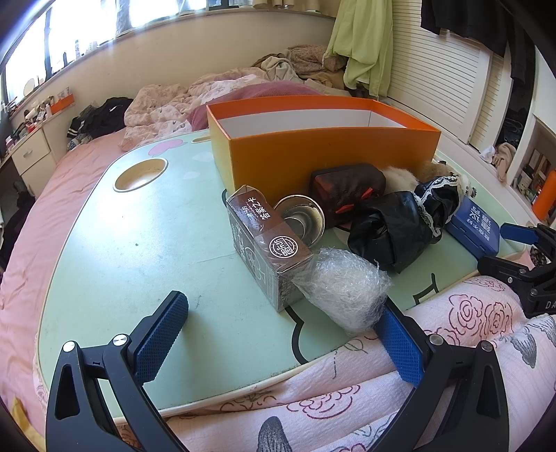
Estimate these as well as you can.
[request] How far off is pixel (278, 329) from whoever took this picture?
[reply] 106 millimetres.
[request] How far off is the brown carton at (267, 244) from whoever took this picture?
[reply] 95 millimetres.
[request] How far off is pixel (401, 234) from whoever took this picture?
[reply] 108 millimetres.
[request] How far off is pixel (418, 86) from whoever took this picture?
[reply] 663 millimetres.
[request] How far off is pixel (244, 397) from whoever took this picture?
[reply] 83 millimetres.
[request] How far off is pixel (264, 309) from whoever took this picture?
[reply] 113 millimetres.
